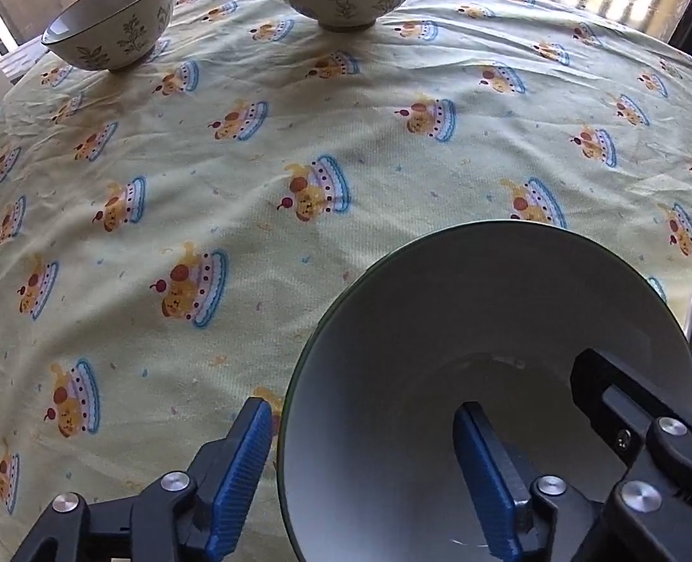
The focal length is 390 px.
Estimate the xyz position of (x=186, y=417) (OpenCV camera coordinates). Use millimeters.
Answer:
(-69, 58, 152)

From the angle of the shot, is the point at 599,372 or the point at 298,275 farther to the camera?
the point at 298,275

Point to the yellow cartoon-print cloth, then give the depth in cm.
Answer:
(292, 127), 21.6 cm

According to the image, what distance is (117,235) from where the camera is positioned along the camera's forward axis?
7.50 inches

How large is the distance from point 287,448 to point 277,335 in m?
0.087

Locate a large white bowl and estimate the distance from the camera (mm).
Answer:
(451, 319), 118 mm

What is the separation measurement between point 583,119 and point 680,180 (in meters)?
0.088

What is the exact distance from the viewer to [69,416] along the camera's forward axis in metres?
0.151

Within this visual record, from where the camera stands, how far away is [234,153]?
210 mm

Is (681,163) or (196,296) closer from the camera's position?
(196,296)

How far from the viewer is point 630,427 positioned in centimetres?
6.7

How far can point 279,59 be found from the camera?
0.247 m

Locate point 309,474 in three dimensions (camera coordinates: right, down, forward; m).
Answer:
(-0.009, 0.046, 0.084)

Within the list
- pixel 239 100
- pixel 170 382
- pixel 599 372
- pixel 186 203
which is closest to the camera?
pixel 599 372

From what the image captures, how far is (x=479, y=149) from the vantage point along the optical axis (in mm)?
206

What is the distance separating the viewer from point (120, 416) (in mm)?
153

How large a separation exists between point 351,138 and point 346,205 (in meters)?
0.047

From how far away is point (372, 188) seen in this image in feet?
0.637

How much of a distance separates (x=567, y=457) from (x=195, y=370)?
6.04 inches
